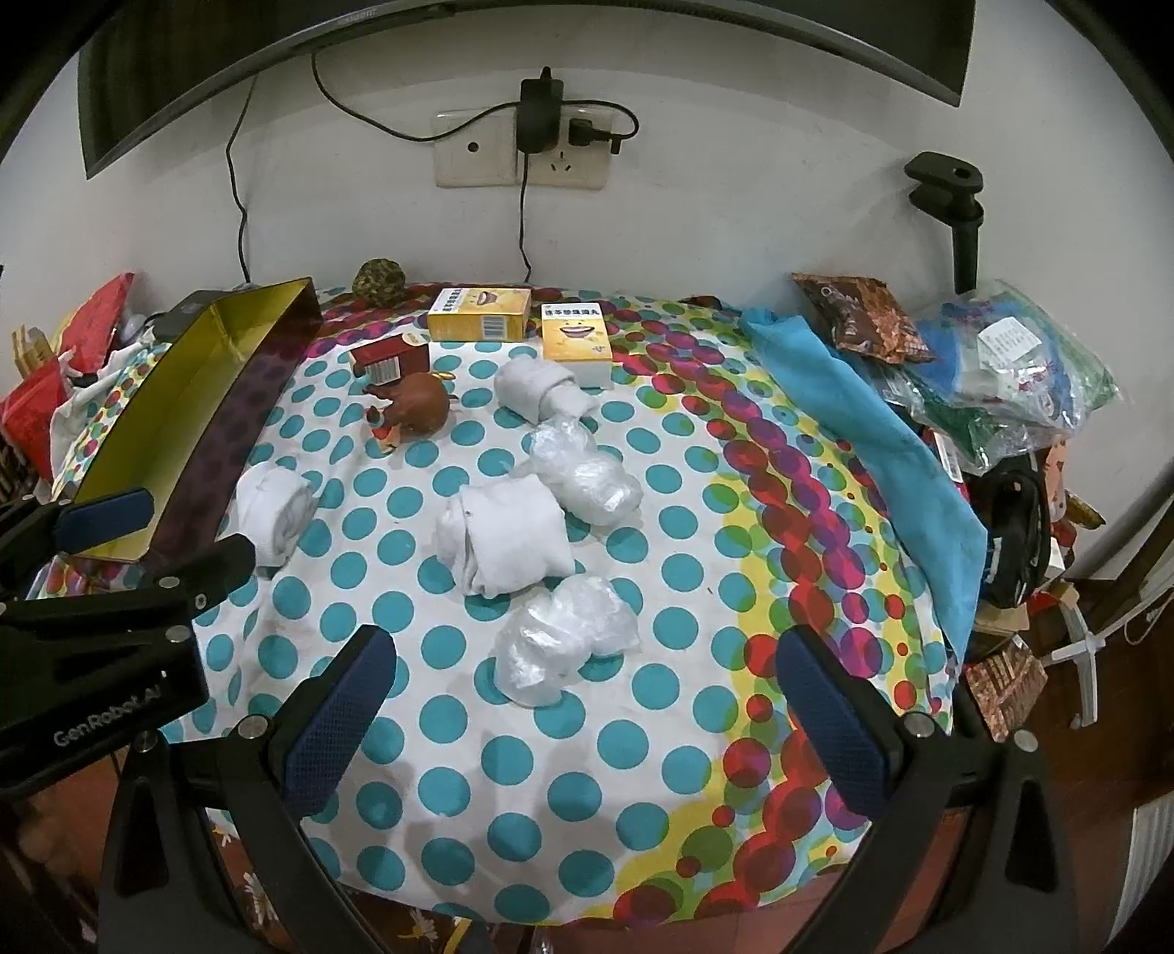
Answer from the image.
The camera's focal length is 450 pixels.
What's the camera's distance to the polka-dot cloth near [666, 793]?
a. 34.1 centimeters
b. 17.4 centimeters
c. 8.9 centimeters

b

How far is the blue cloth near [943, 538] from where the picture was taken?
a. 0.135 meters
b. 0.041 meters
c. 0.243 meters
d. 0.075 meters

c

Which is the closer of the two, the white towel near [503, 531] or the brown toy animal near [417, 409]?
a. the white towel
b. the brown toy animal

a

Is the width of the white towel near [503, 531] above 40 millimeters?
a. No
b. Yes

b

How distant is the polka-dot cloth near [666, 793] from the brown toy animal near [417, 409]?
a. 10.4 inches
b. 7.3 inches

a

